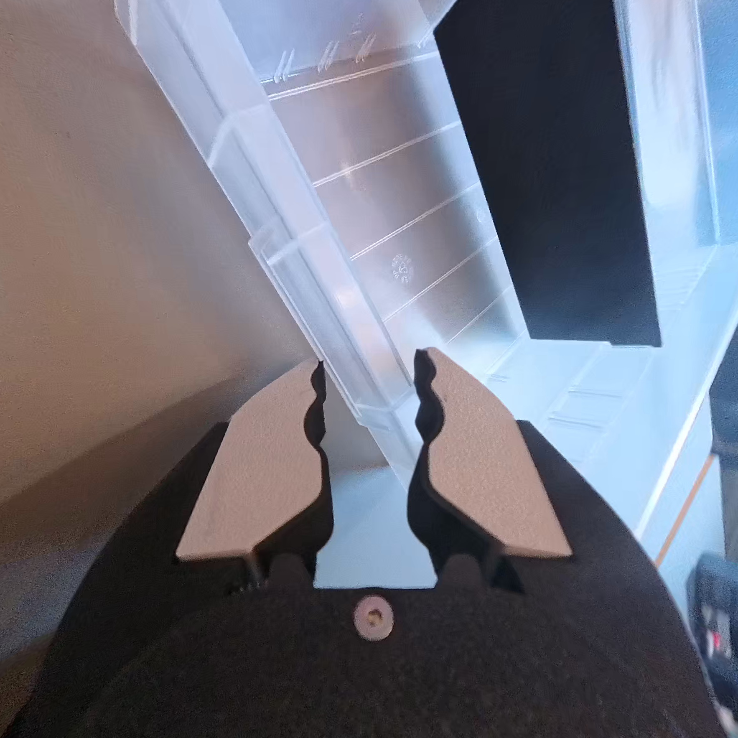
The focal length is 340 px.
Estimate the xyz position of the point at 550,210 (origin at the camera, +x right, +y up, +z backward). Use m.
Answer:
(0.099, 0.086, -0.186)

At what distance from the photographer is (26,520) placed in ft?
0.361

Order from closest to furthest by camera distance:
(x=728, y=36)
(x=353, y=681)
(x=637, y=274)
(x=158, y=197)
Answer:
(x=353, y=681) → (x=158, y=197) → (x=637, y=274) → (x=728, y=36)

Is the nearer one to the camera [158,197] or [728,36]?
[158,197]

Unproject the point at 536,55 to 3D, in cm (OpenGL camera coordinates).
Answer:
(7.5, 13.9, -15.4)

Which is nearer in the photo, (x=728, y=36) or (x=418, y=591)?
(x=418, y=591)

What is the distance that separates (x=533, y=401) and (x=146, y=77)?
0.240 metres

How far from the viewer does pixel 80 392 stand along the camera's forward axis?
11.7cm

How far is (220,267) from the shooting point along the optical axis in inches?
5.53

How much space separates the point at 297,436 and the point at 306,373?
0.031 m

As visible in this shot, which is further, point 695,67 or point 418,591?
point 695,67

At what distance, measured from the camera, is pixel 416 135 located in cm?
18.7

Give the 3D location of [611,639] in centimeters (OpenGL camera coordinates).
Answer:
(3.6, -4.1, -4.8)

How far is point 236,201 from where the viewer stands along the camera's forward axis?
0.428 feet

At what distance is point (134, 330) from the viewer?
0.125 m

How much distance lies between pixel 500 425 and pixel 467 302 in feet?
0.458

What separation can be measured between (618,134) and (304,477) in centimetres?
18.8

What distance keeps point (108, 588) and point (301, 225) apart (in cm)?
9.8

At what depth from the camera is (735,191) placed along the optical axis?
12.69 inches

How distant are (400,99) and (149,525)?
0.702 ft

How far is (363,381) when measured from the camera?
0.131 metres

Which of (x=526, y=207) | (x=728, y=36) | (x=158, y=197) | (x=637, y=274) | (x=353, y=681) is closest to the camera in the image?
(x=353, y=681)

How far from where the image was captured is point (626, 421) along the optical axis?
0.585ft
